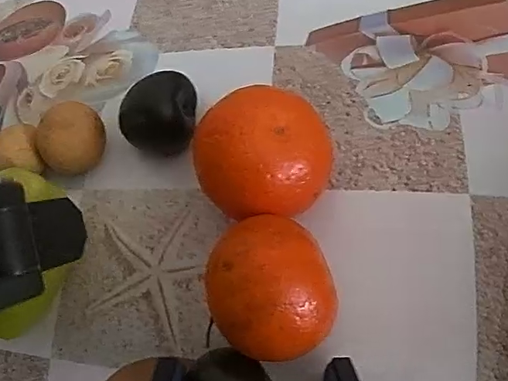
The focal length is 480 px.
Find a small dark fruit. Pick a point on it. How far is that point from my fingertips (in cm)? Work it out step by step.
Where the fingertips would meet: at (254, 380), depth ≈ 12.9 cm
Small dark fruit: at (159, 107), depth ≈ 14.4 cm
Forward = object depth - fingertip depth = 14.4 - 12.9 = 1.5 cm
Right of the fingertips ≈ -3.0 cm
Down from the fingertips ≈ -8.2 cm
Distance = √(forward² + right² + down²) = √(1.5² + (-3.0)² + (-8.2)²) = 8.9 cm
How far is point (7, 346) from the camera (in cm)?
14.8
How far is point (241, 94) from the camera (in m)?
0.125
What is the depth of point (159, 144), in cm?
15.0
